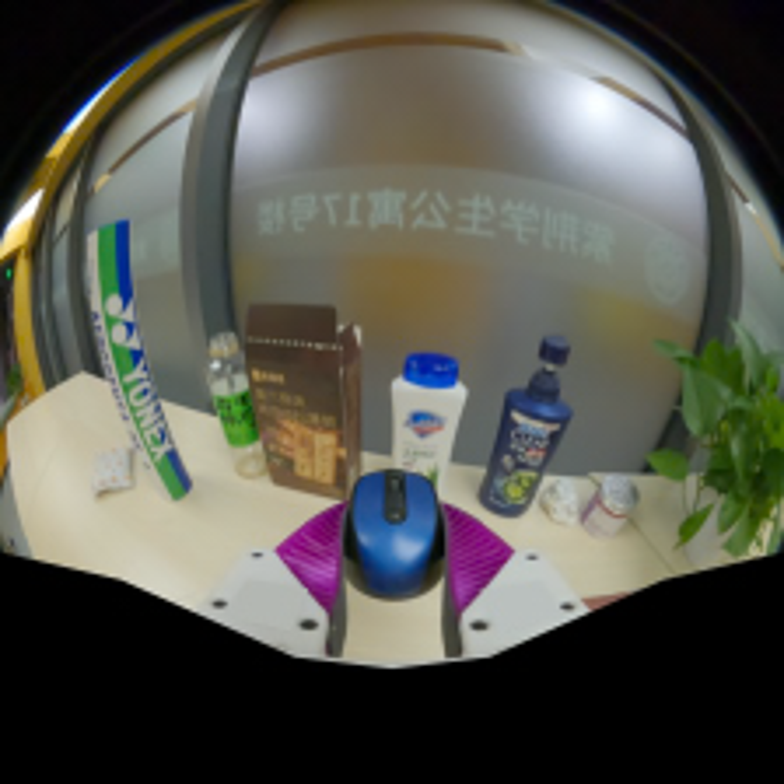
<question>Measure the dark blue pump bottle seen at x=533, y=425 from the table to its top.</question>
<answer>Its top is 234 millimeters up.</answer>
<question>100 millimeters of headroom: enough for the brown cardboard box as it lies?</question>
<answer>No.</answer>
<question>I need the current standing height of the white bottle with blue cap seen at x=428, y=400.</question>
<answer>Its top is 203 millimeters up.</answer>
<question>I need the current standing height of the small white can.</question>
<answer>It's 70 millimeters tall.</answer>
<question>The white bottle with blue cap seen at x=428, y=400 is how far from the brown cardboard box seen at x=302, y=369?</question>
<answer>That's roughly 131 millimeters.</answer>
